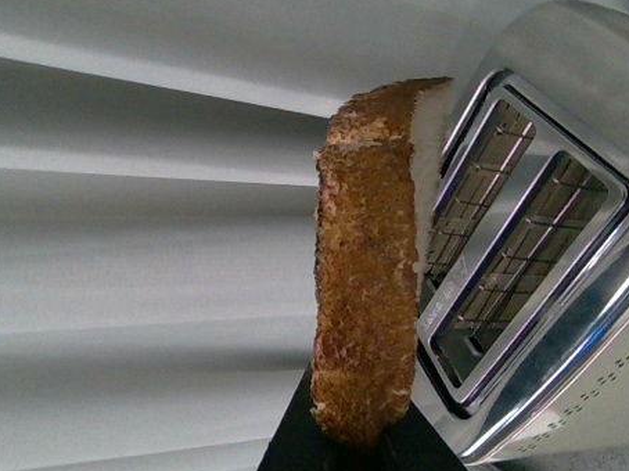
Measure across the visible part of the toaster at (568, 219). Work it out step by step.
True span: about 24.8 cm
Opposite edges: (568, 2), (568, 449)
Span in the image = 449 - 2 = 447 px
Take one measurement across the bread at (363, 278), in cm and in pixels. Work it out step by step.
True span: about 5.8 cm
Opposite edges: (342, 440), (388, 86)
Span in the image = sqrt((388 - 342)^2 + (440 - 86)^2) = 357 px
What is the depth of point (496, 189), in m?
0.29
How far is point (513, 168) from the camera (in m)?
0.28
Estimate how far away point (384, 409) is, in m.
0.08
